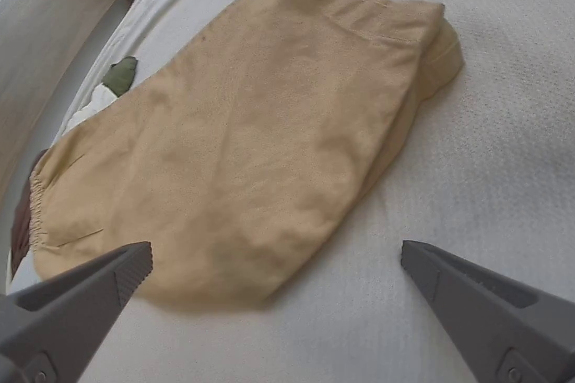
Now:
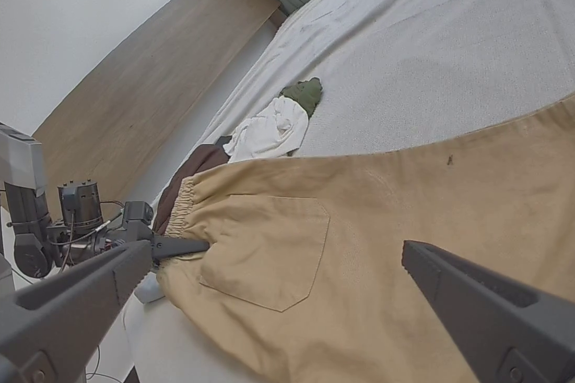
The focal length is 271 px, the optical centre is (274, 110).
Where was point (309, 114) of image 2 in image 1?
[122, 99]
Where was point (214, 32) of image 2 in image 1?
[59, 20]
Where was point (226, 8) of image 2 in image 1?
out of view
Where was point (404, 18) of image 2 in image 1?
out of view
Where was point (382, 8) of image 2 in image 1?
out of view
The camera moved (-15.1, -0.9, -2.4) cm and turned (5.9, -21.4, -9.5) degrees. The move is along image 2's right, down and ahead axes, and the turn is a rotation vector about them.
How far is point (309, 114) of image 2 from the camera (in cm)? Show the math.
In image 1: (122, 99)
Lens distortion: too large to triangulate
Depth by eye ≈ 51.1 cm
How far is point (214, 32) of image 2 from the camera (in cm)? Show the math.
In image 1: (59, 20)
Lens distortion: too large to triangulate
Depth by eye ≈ 120.1 cm
